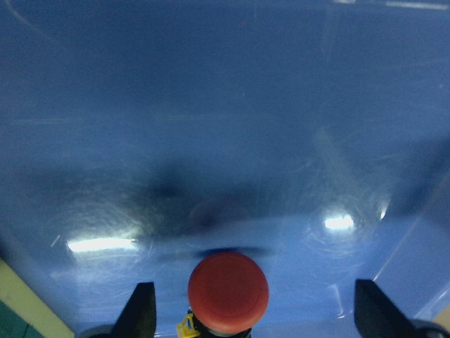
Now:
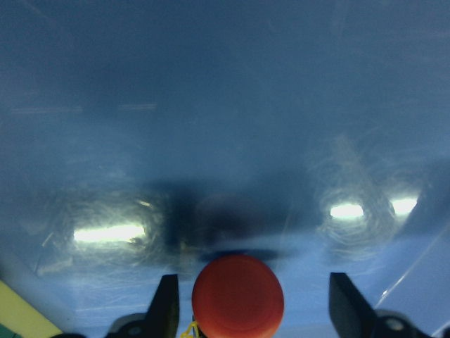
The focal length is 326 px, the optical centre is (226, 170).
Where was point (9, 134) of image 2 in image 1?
[37, 144]
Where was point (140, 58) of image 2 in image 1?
[150, 84]
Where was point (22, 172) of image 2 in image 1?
[45, 177]
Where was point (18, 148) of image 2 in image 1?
[44, 157]
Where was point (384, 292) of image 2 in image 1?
hidden
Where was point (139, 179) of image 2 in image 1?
[144, 184]
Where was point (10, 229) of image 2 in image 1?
[29, 227]
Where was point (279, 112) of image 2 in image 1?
[263, 128]
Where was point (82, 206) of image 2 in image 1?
[94, 207]
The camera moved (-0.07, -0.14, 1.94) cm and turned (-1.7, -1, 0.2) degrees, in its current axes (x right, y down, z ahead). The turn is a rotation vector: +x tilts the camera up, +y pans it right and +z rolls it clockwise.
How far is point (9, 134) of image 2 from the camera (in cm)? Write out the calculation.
Match in image 1: (37, 144)
Lens distortion: small
Without the rotation = (37, 144) rotated by (1.7, 1, -0.2) degrees = (44, 135)
Parallax in x = 44 - 9 = 35 px
Pixels from centre = 44 - 226 = -182 px
Depth = (focal length × move right - pixels from centre × move ahead) / parallax = (326 × (-0.07) - (-182) × 1.94) / 35 = (-22.82 - (-353.08)) / 35 = 330.26 / 35 = 9.4 cm
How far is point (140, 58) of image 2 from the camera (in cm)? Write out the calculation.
Match in image 1: (150, 84)
Lens distortion: small
Without the rotation = (150, 84) rotated by (1.7, 1, -0.2) degrees = (155, 74)
Parallax in y = 74 - 58 = 16 px
Pixels from centre = 74 - 170 = -96 px
Depth = (focal length × move down - pixels from centre × move ahead) / parallax = (326 × (-0.14) - (-96) × 1.94) / 16 = (-45.64 - (-186.24)) / 16 = 140.6 / 16 = 8.8 cm
